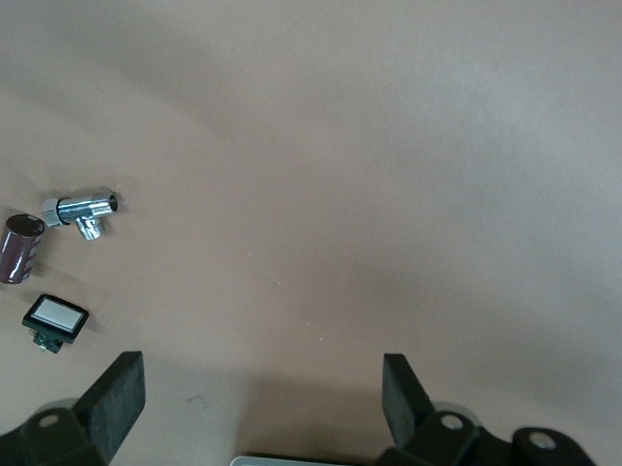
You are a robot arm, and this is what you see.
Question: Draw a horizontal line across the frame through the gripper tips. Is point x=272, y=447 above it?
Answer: No.

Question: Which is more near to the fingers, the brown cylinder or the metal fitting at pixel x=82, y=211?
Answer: The metal fitting.

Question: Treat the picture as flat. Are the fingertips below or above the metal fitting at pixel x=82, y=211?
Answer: Below.

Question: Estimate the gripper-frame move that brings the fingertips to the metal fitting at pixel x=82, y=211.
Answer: Left: 6.4 inches, up: 2.2 inches, forward: 7.1 inches.

